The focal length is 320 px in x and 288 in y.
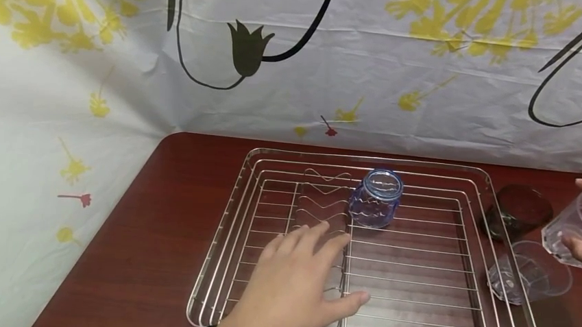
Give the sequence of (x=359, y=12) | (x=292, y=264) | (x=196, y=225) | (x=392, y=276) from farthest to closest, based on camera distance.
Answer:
(x=196, y=225) → (x=392, y=276) → (x=359, y=12) → (x=292, y=264)

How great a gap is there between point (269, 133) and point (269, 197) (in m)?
0.16

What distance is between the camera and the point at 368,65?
1.642ft

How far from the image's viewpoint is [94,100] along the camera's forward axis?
0.54 metres

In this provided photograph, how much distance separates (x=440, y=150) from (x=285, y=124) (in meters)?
0.32

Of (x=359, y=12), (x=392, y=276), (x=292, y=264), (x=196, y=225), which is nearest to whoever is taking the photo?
(x=292, y=264)

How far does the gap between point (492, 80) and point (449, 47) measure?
0.10 metres

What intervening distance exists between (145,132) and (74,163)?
0.17 meters

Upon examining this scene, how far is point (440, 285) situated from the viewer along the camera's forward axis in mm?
485

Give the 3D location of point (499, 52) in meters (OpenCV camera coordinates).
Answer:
(0.306, -0.182, 0.443)

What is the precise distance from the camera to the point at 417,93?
525 mm

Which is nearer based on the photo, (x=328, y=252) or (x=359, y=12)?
(x=328, y=252)

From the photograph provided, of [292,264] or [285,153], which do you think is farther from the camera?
[285,153]

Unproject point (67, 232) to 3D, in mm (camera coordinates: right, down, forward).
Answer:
(-338, 117, 528)

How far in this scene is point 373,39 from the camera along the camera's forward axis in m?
0.47

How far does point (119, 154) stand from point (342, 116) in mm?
414

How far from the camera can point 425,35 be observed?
44.1 centimetres

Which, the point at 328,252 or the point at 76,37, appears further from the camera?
the point at 76,37

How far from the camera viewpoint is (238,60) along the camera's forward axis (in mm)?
541

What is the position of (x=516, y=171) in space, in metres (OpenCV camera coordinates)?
(0.465, 0.019, 0.623)

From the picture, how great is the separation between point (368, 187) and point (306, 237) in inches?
6.31

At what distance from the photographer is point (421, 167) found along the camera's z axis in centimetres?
53.0

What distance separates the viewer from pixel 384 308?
47.0 centimetres
